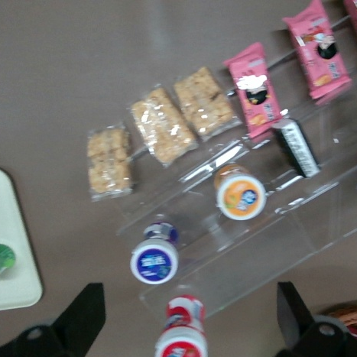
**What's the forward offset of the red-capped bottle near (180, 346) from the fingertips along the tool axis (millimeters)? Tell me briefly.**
About 144 mm.

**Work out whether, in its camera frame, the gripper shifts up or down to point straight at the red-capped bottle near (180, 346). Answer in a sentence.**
Shift down, then it points at the red-capped bottle near (180, 346).

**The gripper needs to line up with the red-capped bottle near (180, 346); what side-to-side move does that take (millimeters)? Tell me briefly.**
Estimate: 25 mm to the left.

